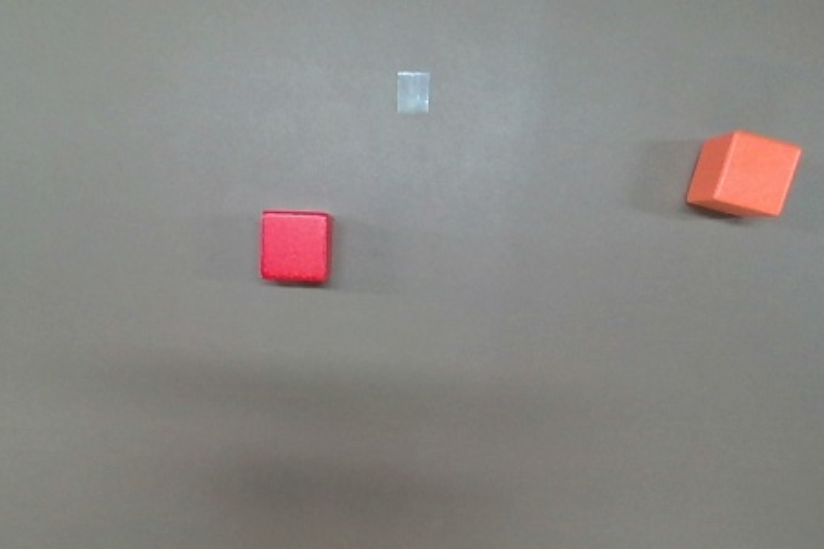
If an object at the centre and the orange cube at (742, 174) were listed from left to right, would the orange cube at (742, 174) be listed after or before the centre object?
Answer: after
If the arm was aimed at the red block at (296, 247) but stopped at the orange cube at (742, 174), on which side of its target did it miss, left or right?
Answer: right
